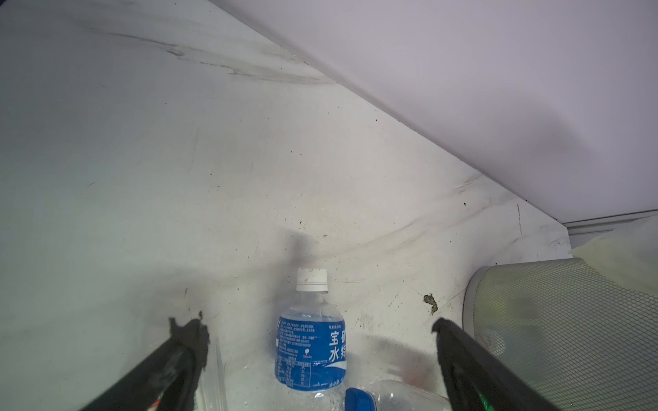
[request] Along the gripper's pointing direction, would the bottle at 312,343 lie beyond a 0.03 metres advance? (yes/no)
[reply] yes
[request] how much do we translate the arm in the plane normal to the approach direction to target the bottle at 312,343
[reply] left by 0.010 metres, down by 0.093 metres
